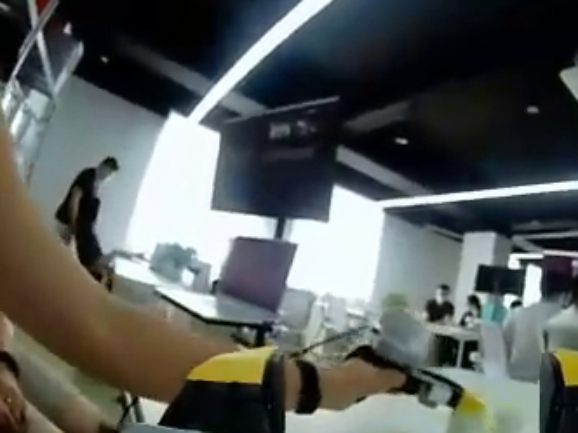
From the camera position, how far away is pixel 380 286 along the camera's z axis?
616.2 centimetres

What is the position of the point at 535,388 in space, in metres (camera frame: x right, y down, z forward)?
(0.742, 0.593, 0.904)

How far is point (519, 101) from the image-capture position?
9.471 feet

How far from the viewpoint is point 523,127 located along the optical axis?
3235 mm

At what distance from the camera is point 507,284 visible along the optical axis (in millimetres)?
4226

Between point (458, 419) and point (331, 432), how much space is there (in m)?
0.22

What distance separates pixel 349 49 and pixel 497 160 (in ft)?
8.07

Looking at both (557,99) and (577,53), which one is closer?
(577,53)

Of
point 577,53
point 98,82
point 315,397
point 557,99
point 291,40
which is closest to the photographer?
point 315,397

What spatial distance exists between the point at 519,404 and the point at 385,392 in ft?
1.93

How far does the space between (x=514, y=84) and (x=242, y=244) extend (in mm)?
2859

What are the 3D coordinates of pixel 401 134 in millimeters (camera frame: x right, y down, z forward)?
(1390, -1035, 4391)

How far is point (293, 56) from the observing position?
3.58 metres

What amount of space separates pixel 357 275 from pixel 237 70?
4.01 meters

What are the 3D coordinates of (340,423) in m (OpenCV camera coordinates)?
(0.066, 0.376, 0.592)

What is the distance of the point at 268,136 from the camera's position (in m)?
1.25

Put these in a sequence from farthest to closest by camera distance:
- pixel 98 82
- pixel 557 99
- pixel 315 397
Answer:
pixel 98 82 → pixel 557 99 → pixel 315 397

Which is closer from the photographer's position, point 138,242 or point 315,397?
point 315,397

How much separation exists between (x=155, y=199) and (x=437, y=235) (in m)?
5.08

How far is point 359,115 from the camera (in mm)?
4307

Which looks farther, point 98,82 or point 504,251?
point 504,251

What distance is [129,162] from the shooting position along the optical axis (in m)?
4.86

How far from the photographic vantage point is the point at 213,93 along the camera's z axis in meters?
3.97
